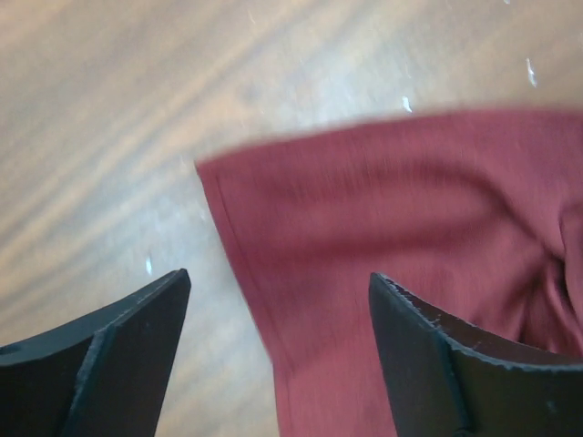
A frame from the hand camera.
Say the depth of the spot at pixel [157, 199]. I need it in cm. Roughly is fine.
22 centimeters
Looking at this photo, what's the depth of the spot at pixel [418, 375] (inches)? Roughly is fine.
4 inches
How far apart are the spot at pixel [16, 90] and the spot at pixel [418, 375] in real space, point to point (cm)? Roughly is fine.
25 centimeters
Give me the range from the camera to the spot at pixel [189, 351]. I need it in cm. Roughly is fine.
23 centimeters
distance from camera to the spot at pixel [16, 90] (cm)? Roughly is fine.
20 centimeters
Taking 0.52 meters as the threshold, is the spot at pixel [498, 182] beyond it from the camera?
No
